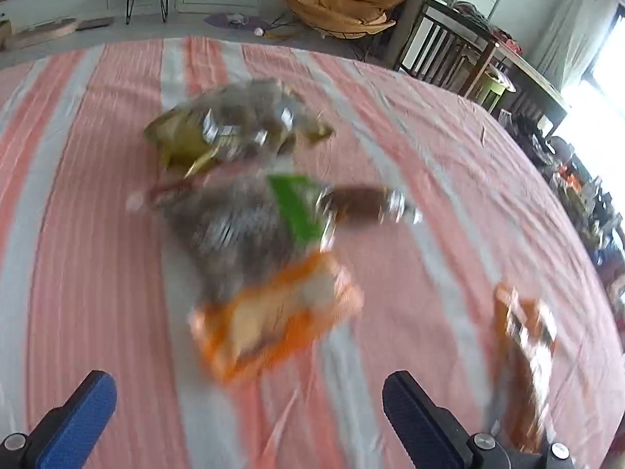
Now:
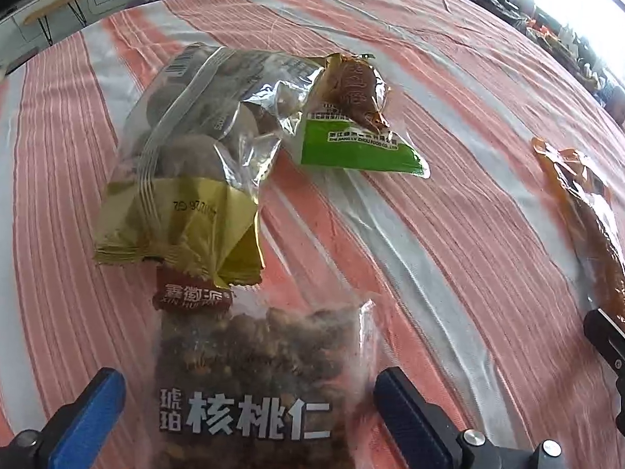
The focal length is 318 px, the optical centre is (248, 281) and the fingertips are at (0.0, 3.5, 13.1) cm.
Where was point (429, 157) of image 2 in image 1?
[395, 276]
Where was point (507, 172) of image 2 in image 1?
[458, 307]
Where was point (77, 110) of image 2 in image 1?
[135, 121]
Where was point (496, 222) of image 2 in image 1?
[428, 344]
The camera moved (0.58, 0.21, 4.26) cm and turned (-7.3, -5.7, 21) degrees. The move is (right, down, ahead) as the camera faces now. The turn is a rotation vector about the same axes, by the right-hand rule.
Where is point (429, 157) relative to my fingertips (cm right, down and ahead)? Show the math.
In image 1: (395, 276)
Lens distortion: too large to triangulate
Estimated depth ≈ 15.5 cm
Right of the camera ≈ 10.7 cm
Down from the camera ≈ -7.3 cm
Offset = (right, down, depth) − fingertips = (10.7, -7.3, 15.5) − (0.0, 3.5, 13.1) = (10.7, -10.8, 2.4) cm
Would the fingertips close on that exact spot? no
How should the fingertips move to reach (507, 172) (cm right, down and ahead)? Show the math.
In image 1: (458, 307)
Lens distortion: too large to triangulate
Estimated depth ≈ 14.9 cm
Right of the camera ≈ 17.2 cm
Down from the camera ≈ -7.2 cm
Offset = (right, down, depth) − fingertips = (17.2, -7.2, 14.9) − (0.0, 3.5, 13.1) = (17.2, -10.7, 1.8) cm
Would the fingertips close on that exact spot? no
